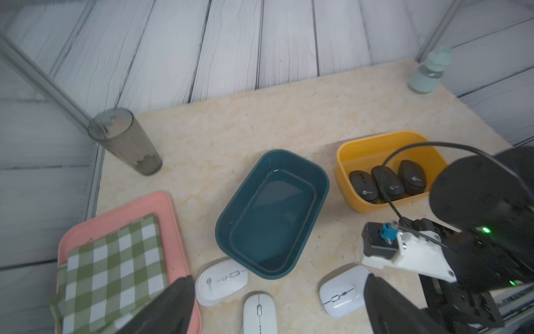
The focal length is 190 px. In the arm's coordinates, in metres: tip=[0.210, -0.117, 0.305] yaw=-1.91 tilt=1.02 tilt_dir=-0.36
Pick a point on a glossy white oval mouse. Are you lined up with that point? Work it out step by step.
Glossy white oval mouse: at (258, 310)
Spot straight below the gripper: (266, 292)
Error right in the picture ~ -0.013 m
Error up in the picture ~ -0.025 m
Picture right, in the arm's axes = (cos(yaw), sin(yaw)) = (cos(-1.91), sin(-1.91)) = (-0.333, -0.943)
Picture up, in the arm's axes = (-sin(yaw), cos(yaw)) = (0.943, -0.333)
Move = error right * picture right + error up * picture up = -0.013 * (-0.333, -0.943) + (-0.025) * (0.943, -0.333) = (-0.019, 0.021) m
Target = tip + move = (0.210, -0.117) + (-0.019, 0.021) = (0.191, -0.096) m
Length of the move = sqrt((-0.019)**2 + 0.021**2) = 0.028 m
Lined up (within 0.02 m)? 0.028 >= 0.02, so no
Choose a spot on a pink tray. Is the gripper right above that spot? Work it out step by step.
Pink tray: at (156, 203)
Spot straight below the gripper: (266, 292)
Error right in the picture ~ -0.251 m
Error up in the picture ~ 0.163 m
Picture right, in the arm's axes = (cos(yaw), sin(yaw)) = (cos(-1.91), sin(-1.91)) = (-0.333, -0.943)
Picture up, in the arm's axes = (-sin(yaw), cos(yaw)) = (0.943, -0.333)
Move = error right * picture right + error up * picture up = -0.251 * (-0.333, -0.943) + 0.163 * (0.943, -0.333) = (0.237, 0.182) m
Target = tip + move = (0.210, -0.117) + (0.237, 0.182) = (0.447, 0.065) m
Length of the move = sqrt(0.237**2 + 0.182**2) = 0.299 m
Lined up (within 0.02 m)? 0.299 >= 0.02, so no
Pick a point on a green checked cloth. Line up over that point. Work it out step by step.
Green checked cloth: at (114, 277)
Spot straight below the gripper: (266, 292)
Error right in the picture ~ -0.275 m
Error up in the picture ~ 0.021 m
Picture right, in the arm's axes = (cos(yaw), sin(yaw)) = (cos(-1.91), sin(-1.91)) = (-0.333, -0.943)
Picture up, in the arm's axes = (-sin(yaw), cos(yaw)) = (0.943, -0.333)
Move = error right * picture right + error up * picture up = -0.275 * (-0.333, -0.943) + 0.021 * (0.943, -0.333) = (0.111, 0.252) m
Target = tip + move = (0.210, -0.117) + (0.111, 0.252) = (0.321, 0.135) m
Length of the move = sqrt(0.111**2 + 0.252**2) = 0.275 m
Lined up before moving (within 0.02 m)? 0.275 >= 0.02, so no
